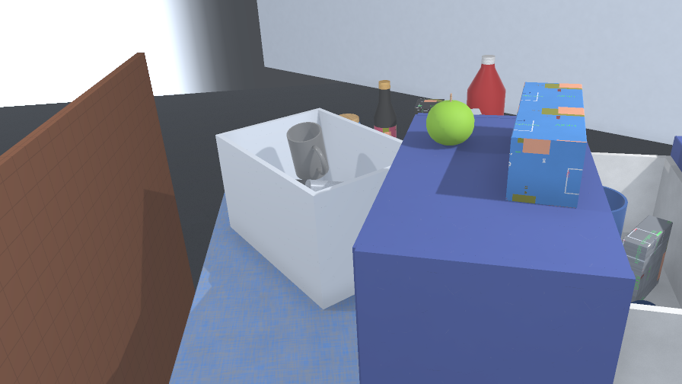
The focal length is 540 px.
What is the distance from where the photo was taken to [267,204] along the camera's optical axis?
1011 mm

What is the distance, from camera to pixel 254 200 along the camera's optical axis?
1.058 m

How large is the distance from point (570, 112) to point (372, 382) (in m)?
0.347

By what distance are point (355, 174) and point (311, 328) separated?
405 mm

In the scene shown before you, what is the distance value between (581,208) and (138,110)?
1174 mm

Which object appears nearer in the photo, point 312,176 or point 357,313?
point 357,313

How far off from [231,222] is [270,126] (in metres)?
0.229

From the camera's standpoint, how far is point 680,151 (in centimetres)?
69.3

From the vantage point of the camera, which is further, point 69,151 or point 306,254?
point 69,151

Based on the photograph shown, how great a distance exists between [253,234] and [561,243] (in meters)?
0.745

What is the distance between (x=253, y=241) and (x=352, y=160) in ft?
0.908

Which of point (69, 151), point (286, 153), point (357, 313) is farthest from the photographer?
point (286, 153)

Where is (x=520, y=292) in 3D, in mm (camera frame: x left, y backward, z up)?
(-150, -455, -84)

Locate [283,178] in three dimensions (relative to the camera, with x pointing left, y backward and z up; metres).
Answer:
(0.097, -0.920, 0.023)

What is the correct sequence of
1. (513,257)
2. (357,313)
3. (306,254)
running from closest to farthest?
1. (513,257)
2. (357,313)
3. (306,254)

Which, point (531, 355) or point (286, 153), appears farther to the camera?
point (286, 153)

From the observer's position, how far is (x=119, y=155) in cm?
124.2

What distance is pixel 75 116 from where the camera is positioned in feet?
3.388

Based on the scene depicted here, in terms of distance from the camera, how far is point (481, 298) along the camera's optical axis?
467mm

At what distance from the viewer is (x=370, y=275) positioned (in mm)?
488

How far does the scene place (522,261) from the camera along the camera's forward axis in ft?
1.482

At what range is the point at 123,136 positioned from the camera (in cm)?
128.0

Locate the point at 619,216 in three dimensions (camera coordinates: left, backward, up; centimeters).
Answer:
(-31.8, -62.2, -2.8)
